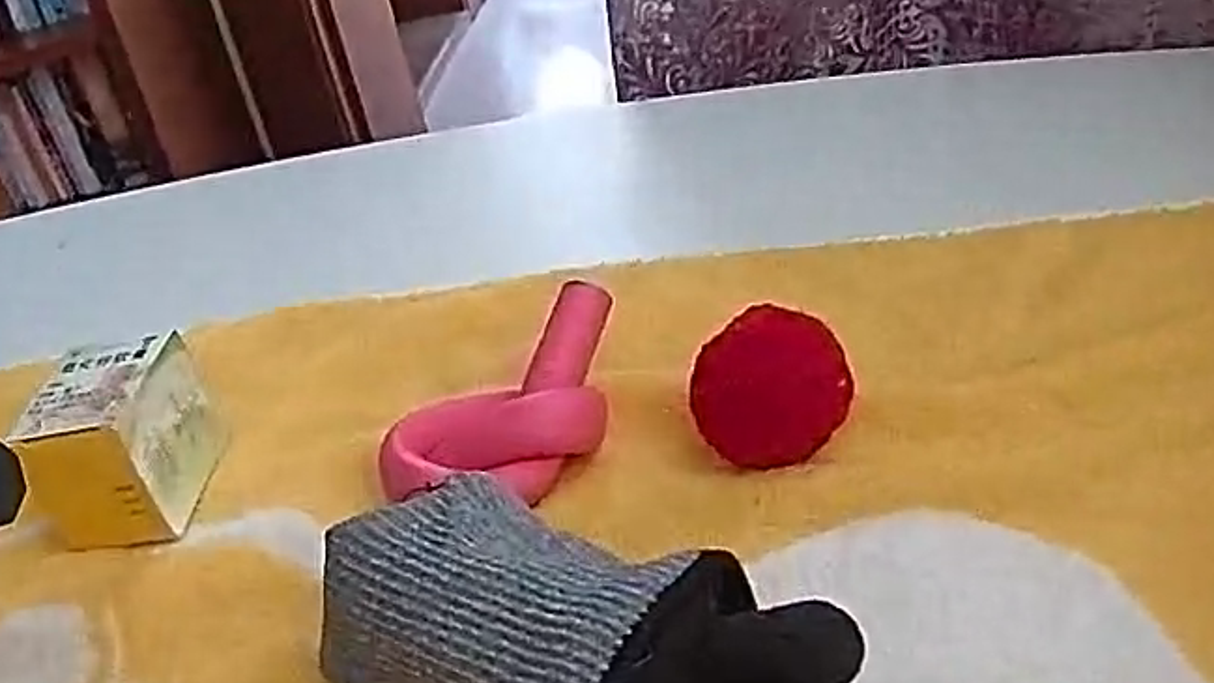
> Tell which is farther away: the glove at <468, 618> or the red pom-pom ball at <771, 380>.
The red pom-pom ball
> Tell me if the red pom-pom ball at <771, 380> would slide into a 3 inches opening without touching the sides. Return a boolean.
True
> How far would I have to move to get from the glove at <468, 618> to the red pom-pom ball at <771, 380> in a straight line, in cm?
10.4 centimetres
